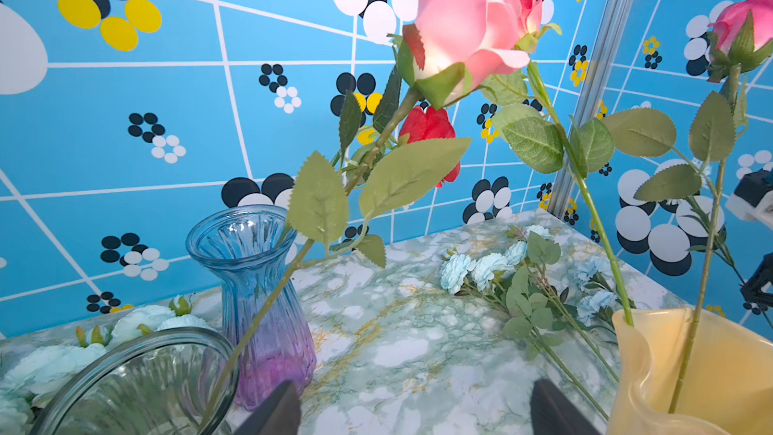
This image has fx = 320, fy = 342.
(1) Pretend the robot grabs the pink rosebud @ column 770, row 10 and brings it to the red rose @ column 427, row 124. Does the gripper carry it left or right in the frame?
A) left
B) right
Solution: A
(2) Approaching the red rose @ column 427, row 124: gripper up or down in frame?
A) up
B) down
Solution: A
